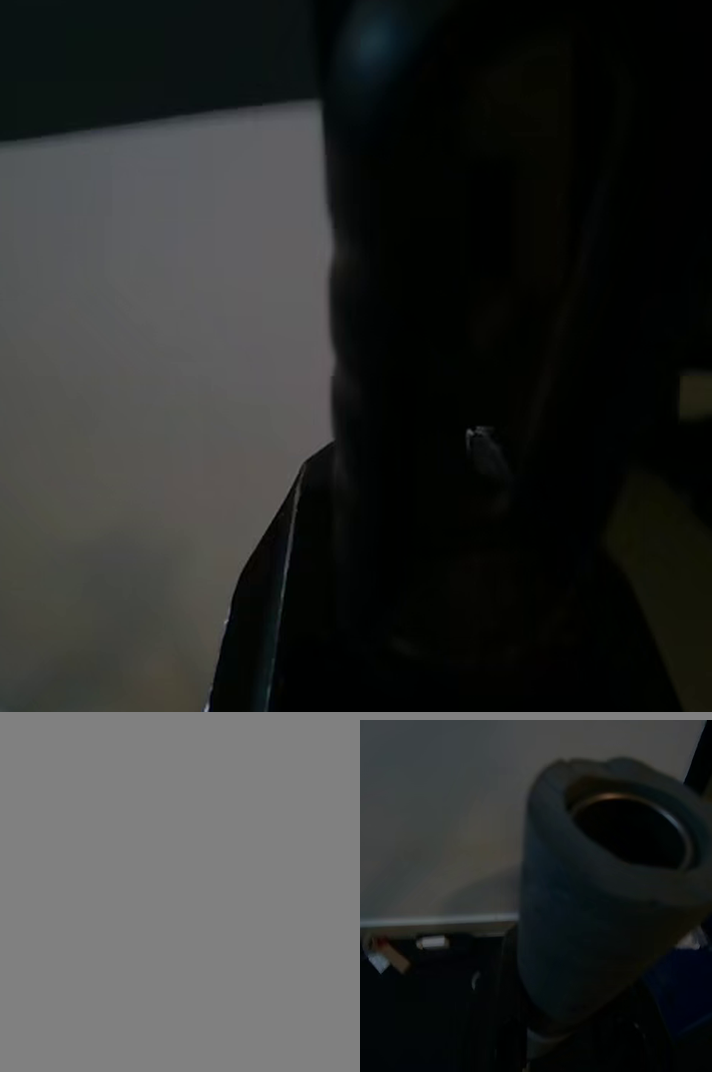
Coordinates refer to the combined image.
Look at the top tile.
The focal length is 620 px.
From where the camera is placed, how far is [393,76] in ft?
0.351

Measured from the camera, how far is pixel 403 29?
4.17 inches

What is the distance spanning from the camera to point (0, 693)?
2.929 ft

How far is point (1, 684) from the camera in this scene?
0.885m

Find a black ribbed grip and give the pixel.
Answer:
(453, 336)

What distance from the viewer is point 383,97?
0.361 ft
